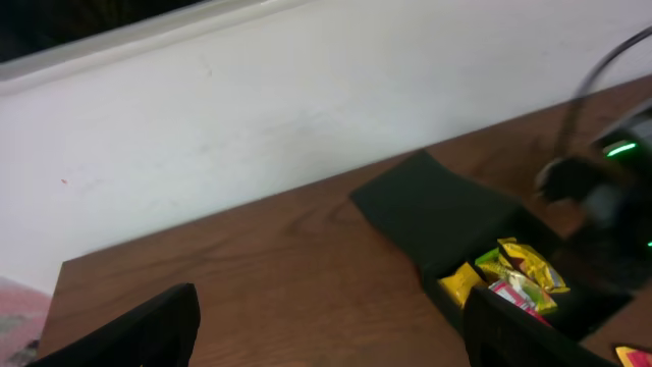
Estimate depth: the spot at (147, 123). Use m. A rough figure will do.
0.59 meters
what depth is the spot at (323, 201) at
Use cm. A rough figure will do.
71 centimeters
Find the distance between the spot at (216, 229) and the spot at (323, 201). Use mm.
241 millimeters
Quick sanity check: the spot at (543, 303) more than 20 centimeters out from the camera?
Yes
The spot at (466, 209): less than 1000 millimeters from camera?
Yes
